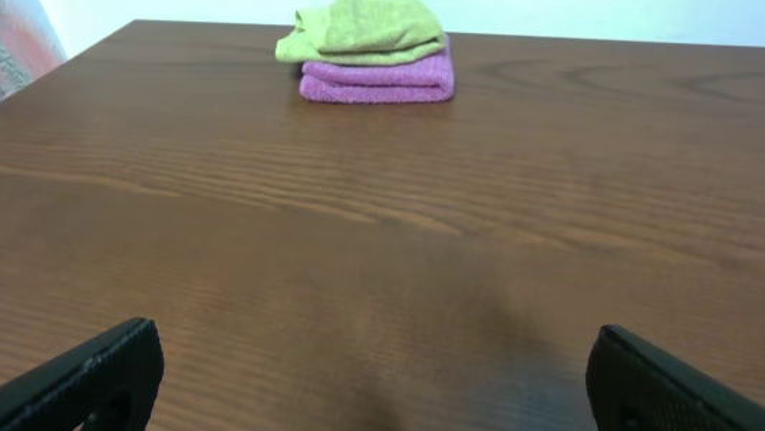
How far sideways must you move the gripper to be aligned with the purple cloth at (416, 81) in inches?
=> Right 1.7 inches
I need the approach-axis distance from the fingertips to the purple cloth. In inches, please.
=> 14.4 inches
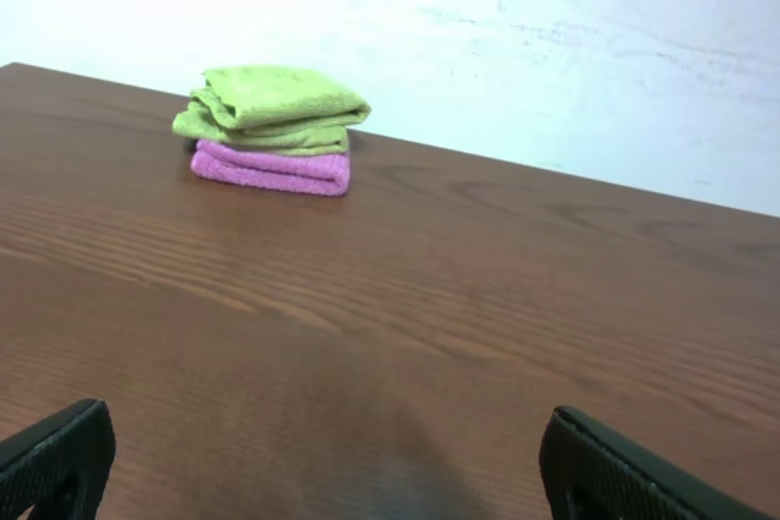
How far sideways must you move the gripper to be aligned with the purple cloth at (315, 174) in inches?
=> Left 0.3 inches
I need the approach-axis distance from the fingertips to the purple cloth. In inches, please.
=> 14.7 inches
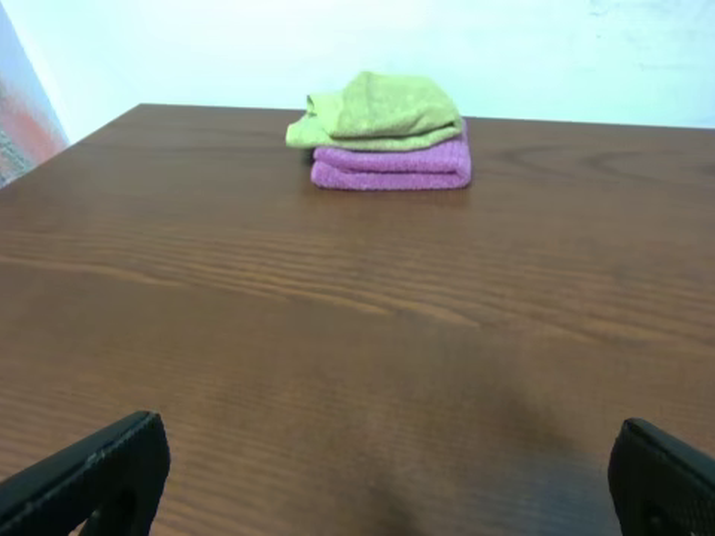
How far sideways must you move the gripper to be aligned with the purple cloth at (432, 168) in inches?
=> Right 1.7 inches
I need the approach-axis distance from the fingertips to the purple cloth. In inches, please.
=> 14.4 inches
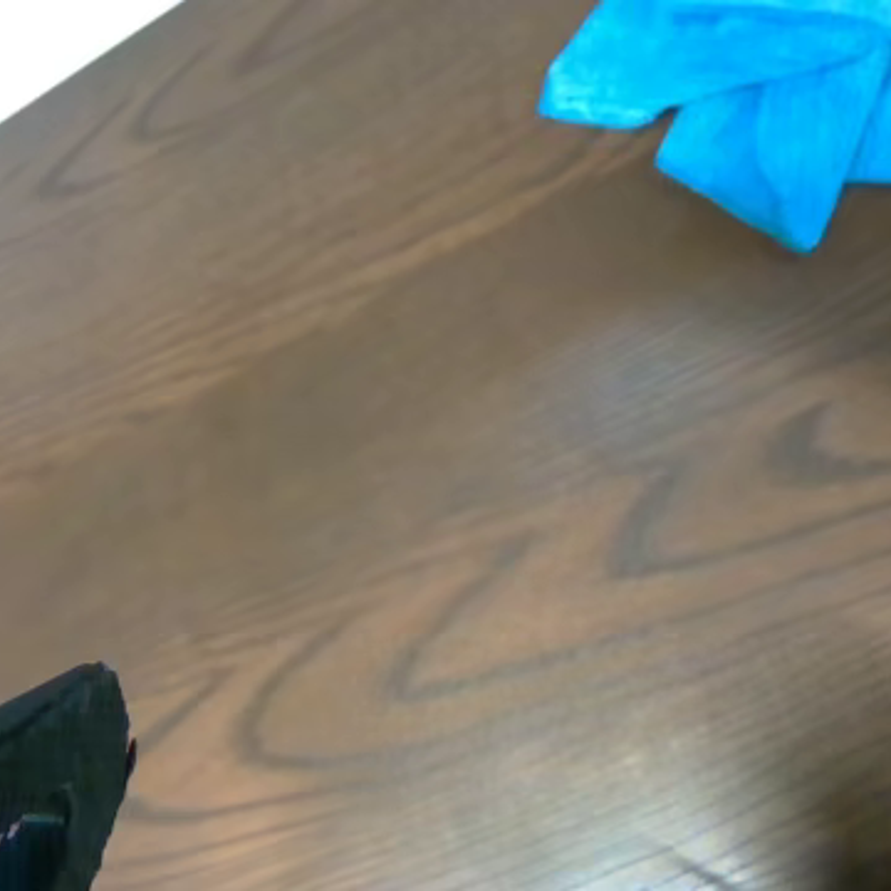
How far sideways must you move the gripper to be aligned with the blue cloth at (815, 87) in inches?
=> Right 6.1 inches
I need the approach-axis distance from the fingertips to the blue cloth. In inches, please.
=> 14.7 inches
